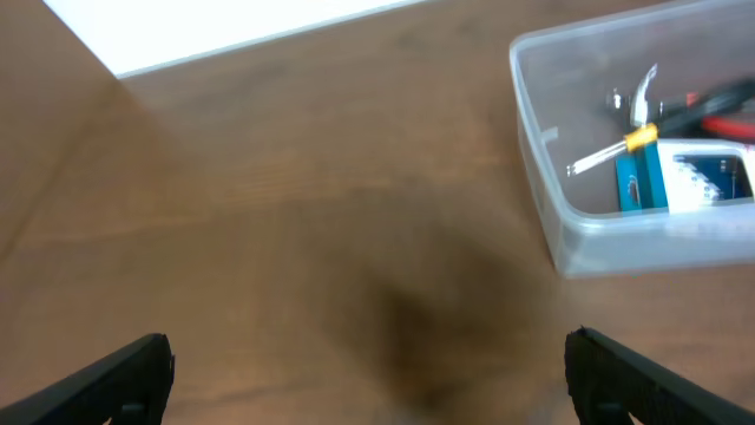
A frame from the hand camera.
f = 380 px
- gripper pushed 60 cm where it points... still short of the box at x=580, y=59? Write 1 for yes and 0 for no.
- 0
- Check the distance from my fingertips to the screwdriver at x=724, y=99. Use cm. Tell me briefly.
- Looks like 36.6 cm.
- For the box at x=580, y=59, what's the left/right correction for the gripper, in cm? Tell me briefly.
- Something like 17.3 cm right.
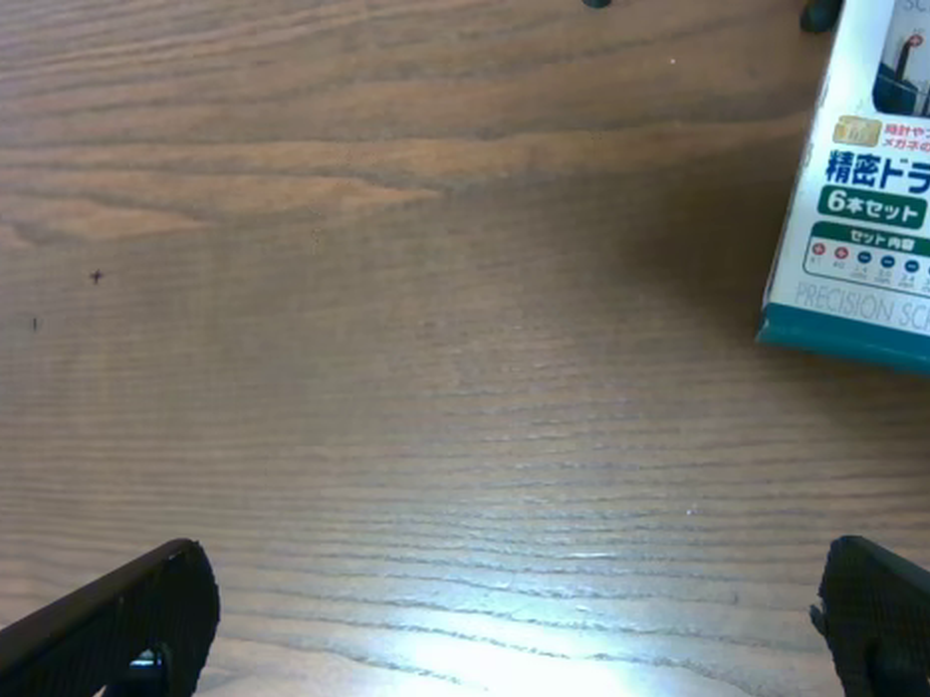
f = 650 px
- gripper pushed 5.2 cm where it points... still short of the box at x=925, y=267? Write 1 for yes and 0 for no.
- 1
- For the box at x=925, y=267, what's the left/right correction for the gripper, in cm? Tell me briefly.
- Something like 11.9 cm right.
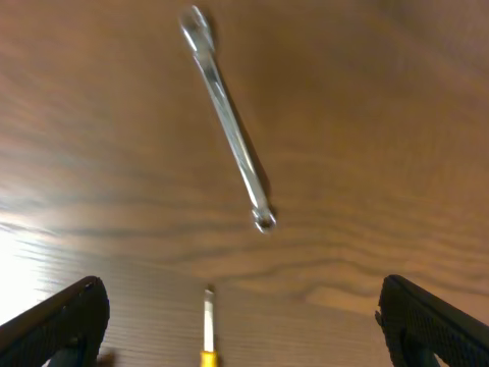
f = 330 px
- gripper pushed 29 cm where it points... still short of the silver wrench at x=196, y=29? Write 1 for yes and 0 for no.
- 0
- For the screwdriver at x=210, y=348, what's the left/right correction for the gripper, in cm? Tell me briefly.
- Something like 2.3 cm left.
